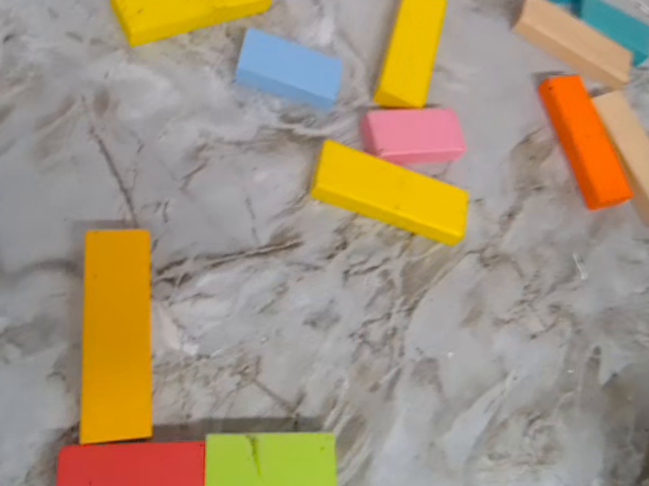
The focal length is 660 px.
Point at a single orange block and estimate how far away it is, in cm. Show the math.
Position in the image: (582, 141)
Opposite edges: (557, 76), (613, 205)
Apparent size = √((613 − 557)² + (205 − 76)²) = 141 px
Physical size ≈ 8.9 cm
Depth = focal length × physical size ÷ apparent size = 660 × 8.9 ÷ 141 = 41.7 cm
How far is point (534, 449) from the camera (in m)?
0.354
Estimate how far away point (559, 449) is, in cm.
35.8
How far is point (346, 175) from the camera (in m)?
0.367
